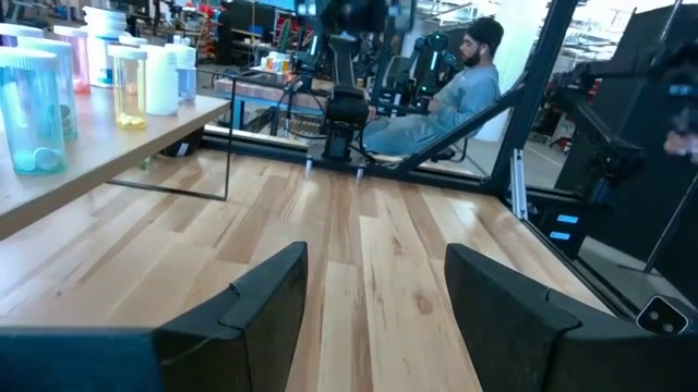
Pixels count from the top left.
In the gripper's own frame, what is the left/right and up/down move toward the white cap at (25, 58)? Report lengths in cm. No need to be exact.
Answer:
left 16 centimetres / up 6 centimetres
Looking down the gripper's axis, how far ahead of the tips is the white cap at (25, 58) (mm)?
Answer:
80 millimetres
